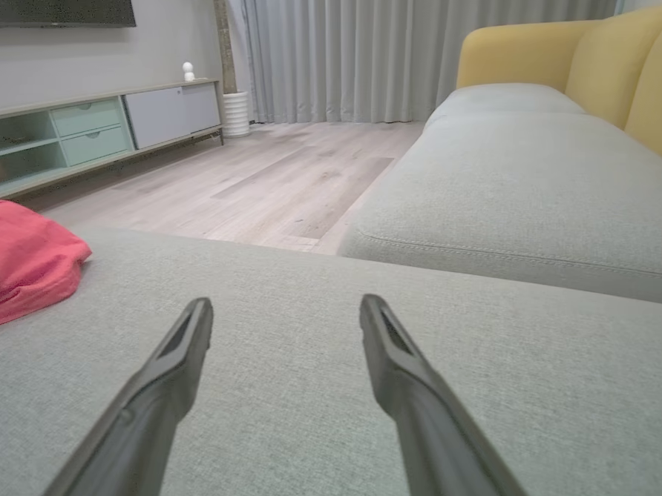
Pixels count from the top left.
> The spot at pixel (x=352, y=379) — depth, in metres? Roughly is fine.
Approximately 0.2 m.
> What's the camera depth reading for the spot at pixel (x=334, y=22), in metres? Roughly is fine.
3.4 m, roughly.
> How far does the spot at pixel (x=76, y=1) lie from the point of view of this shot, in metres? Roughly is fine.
The camera is 2.0 m from the spot at pixel (x=76, y=1).
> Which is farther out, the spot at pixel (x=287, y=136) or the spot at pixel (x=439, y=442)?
I think the spot at pixel (x=287, y=136).
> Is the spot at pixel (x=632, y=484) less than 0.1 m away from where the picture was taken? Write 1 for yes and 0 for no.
0
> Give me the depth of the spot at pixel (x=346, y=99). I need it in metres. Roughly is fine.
Maybe 3.6 m.
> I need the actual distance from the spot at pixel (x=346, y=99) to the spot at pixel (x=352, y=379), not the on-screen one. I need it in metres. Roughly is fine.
About 3.7 m, straight-line.
